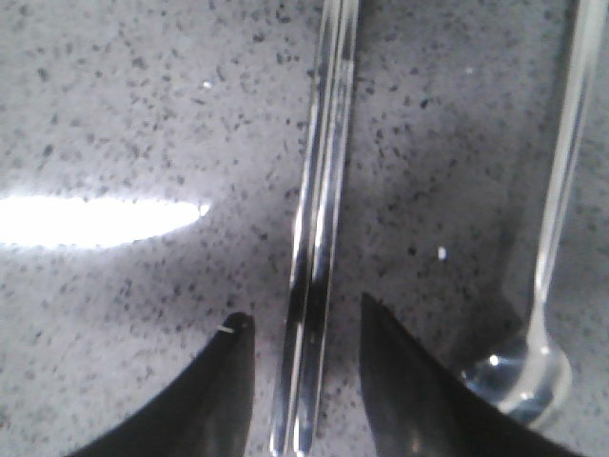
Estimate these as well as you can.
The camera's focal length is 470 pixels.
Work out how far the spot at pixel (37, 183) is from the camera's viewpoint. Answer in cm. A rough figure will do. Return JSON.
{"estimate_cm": 13}
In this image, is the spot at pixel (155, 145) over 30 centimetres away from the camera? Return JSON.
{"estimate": false}
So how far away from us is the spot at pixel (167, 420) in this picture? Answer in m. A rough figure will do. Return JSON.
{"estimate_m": 0.07}
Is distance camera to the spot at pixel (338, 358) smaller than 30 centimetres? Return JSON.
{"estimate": true}
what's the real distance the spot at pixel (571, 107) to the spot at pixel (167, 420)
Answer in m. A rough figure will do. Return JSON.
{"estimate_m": 0.13}
